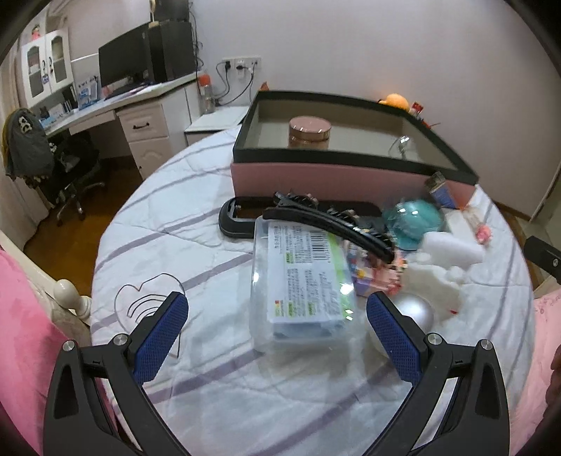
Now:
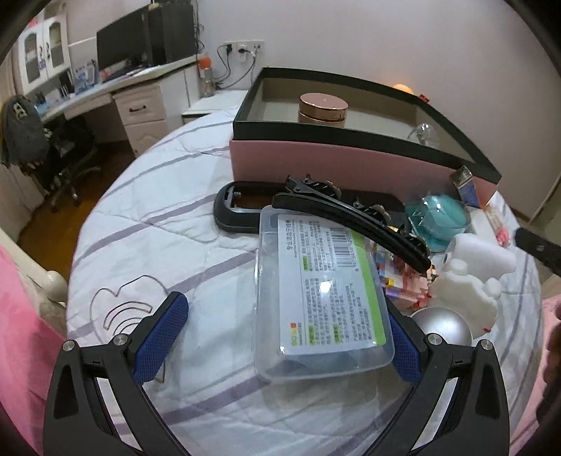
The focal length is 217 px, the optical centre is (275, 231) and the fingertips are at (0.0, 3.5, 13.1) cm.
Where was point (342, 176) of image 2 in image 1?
[326, 189]
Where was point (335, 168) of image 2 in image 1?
[319, 182]
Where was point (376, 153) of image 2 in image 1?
[354, 168]
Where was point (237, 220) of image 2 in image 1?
[238, 228]
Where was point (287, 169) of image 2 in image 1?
[278, 186]
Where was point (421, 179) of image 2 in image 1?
[399, 187]
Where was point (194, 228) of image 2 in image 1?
[203, 235]
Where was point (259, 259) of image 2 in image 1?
[254, 258]
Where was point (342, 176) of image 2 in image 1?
[325, 189]
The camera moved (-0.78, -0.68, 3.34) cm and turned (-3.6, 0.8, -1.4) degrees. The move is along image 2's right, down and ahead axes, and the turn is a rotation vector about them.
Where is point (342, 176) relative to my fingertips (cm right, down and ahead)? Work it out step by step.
Match in image 1: (326, 189)
Lens distortion: too large to triangulate
Depth by eye ≈ 15.6 cm
Right of the camera ≈ 5.1 cm
Down from the camera ≈ -4.2 cm
Offset = (right, down, depth) - fingertips = (5.1, -4.2, 15.6) - (0.0, 3.5, 13.1) = (5.1, -7.7, 2.5) cm
Is that point where the fingertips would close? no
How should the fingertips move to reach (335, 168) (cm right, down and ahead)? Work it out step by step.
Match in image 1: (319, 182)
Lens distortion: too large to triangulate
Depth by eye ≈ 15.1 cm
Right of the camera ≈ 4.4 cm
Down from the camera ≈ -4.6 cm
Offset = (right, down, depth) - fingertips = (4.4, -4.6, 15.1) - (0.0, 3.5, 13.1) = (4.4, -8.1, 2.0) cm
Is that point where the fingertips would close? no
